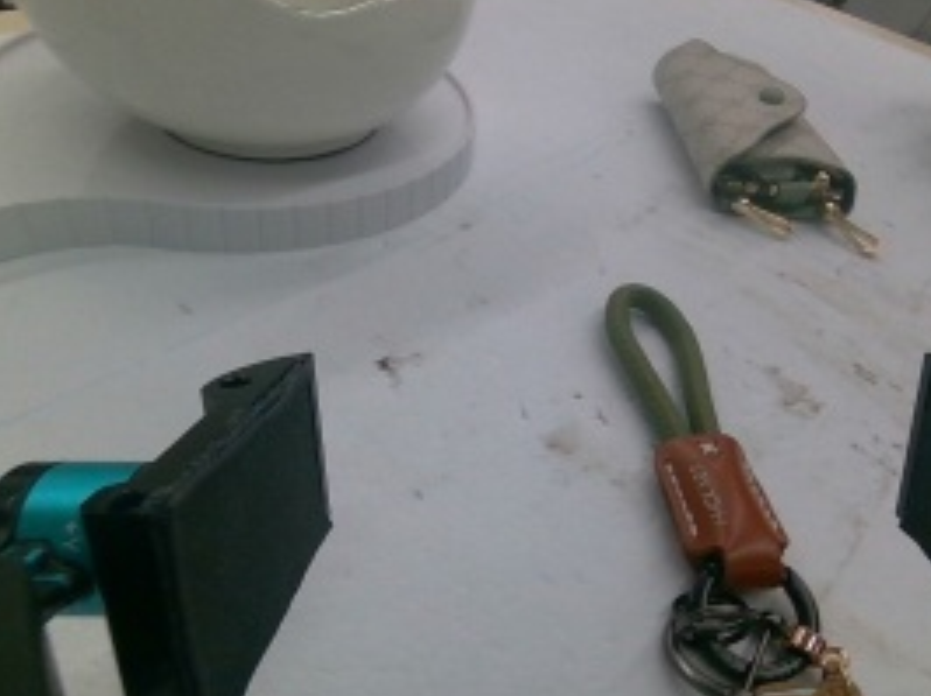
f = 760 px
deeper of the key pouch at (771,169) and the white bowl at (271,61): The key pouch
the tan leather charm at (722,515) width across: 0.022 meters
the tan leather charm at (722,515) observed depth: 0.164 meters
